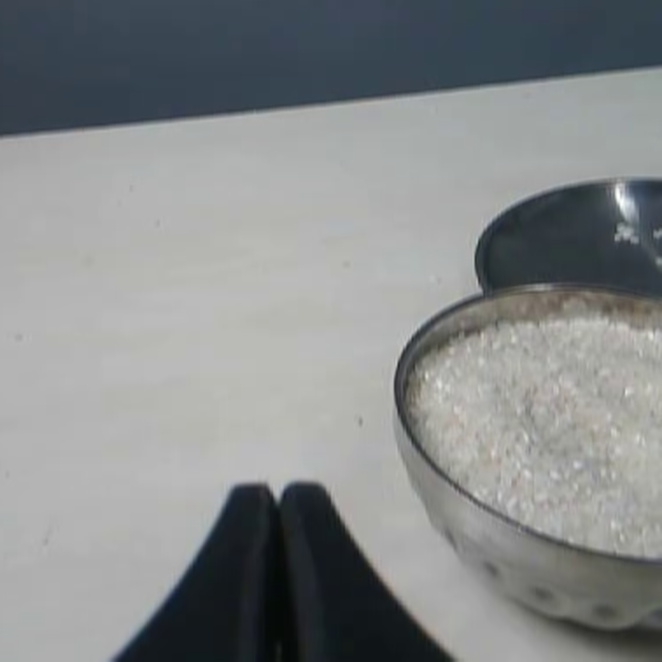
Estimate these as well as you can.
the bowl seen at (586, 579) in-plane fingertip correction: 9 centimetres right, 8 centimetres down
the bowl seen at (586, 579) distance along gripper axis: 10 centimetres
